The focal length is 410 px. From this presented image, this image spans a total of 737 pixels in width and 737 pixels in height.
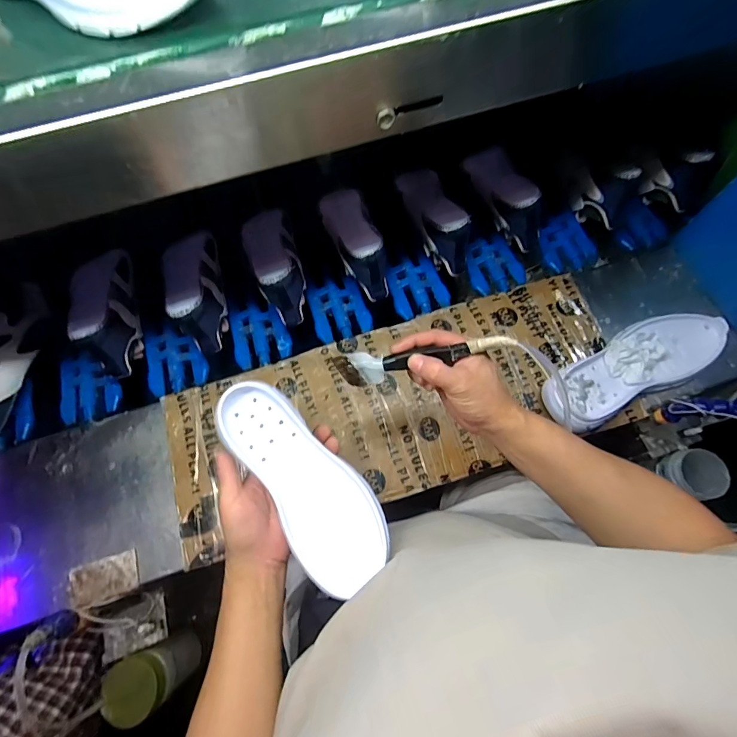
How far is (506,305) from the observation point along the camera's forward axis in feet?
2.118

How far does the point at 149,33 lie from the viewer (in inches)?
11.83

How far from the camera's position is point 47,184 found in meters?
0.689

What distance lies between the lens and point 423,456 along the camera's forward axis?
566mm

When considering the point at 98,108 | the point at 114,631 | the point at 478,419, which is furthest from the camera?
the point at 114,631

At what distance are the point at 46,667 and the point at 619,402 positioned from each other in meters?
0.962

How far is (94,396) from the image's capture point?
2.130ft

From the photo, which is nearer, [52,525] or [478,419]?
[478,419]

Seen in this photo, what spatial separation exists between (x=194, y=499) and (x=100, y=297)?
33.6 centimetres

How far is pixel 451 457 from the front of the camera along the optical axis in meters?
0.564

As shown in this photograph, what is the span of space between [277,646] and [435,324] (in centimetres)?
46.0

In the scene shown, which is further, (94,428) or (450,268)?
(450,268)

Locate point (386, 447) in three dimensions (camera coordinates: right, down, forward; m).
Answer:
(0.025, 0.111, 0.570)

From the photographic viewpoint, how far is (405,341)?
1.333ft

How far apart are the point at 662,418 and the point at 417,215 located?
0.487 m

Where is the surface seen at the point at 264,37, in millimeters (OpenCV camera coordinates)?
(-79, -249, 305)

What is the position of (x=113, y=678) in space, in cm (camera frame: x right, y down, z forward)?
(-31.9, 38.8, 50.8)

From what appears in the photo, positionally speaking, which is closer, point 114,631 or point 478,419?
point 478,419

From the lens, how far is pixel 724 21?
491mm

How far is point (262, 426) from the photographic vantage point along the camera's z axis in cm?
45.9

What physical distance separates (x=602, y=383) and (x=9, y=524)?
84.3 cm

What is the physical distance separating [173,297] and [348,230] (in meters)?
0.289

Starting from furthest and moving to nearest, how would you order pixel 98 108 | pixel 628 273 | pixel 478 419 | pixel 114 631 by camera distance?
pixel 628 273 → pixel 114 631 → pixel 478 419 → pixel 98 108
